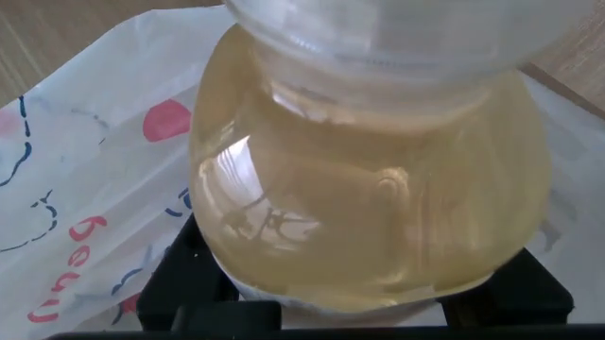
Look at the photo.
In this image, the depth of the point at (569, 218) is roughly 0.19 m.
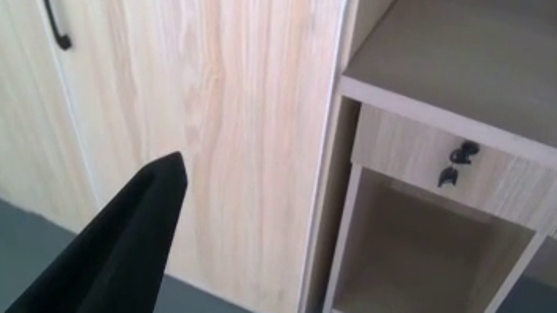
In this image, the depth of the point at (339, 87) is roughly 0.61 m.
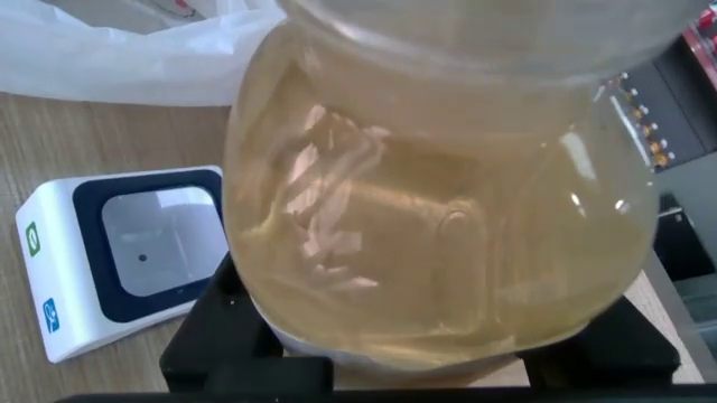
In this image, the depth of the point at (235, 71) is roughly 0.33 m.
